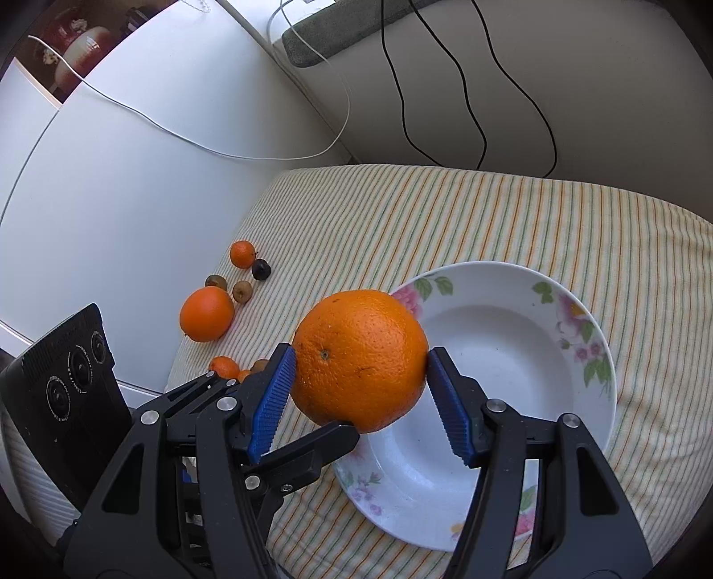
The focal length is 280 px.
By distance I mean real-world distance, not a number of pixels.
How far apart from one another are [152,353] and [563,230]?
56.4cm

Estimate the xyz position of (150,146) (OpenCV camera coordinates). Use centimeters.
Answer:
(-30.4, -19.7, 28.0)

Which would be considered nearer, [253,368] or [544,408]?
[544,408]

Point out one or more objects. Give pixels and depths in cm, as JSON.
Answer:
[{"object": "floral bowl", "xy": [512, 338], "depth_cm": 15.2}, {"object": "striped tablecloth", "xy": [445, 214], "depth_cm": 23.1}, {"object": "big orange", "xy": [358, 358], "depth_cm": 10.9}]

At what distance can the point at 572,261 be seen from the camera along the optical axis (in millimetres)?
155

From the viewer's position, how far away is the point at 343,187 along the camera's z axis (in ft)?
1.06

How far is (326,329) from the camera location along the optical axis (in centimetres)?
12.0

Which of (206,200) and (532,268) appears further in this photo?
(206,200)

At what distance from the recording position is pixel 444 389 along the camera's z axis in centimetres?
9.4

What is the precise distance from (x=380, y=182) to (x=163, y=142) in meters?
0.33

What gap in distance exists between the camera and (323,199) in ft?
1.09

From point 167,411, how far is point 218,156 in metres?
0.39

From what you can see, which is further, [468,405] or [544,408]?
[544,408]

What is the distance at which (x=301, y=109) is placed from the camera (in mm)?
452

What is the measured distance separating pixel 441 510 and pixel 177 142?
0.51 metres

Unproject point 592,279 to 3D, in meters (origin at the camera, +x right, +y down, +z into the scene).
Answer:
(0.166, -0.001, 0.141)

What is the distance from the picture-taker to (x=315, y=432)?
9.9cm

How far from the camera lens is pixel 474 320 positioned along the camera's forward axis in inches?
6.58
